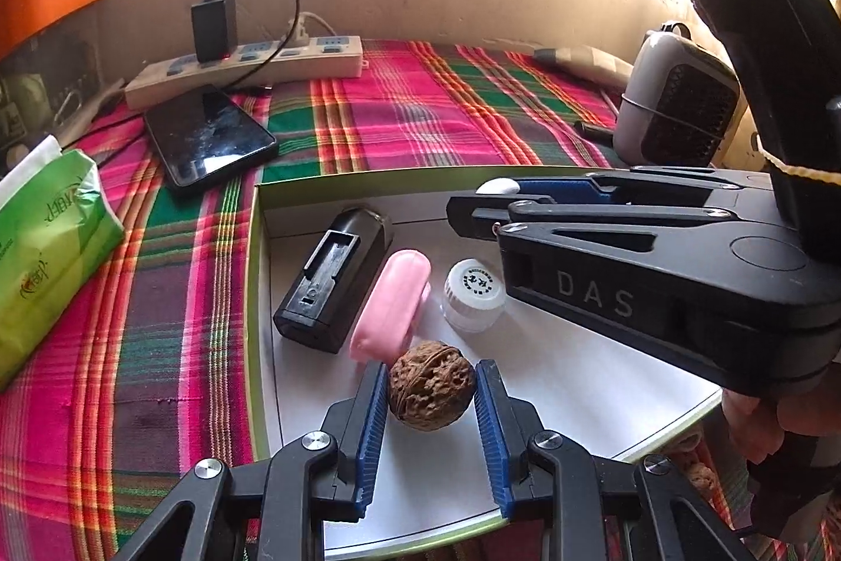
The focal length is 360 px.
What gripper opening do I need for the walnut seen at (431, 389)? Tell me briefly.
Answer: Roughly 2.9 centimeters.
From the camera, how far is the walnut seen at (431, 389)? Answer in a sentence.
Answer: Its depth is about 10.8 centimeters.
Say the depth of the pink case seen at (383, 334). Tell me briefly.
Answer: Maybe 12.5 centimeters.
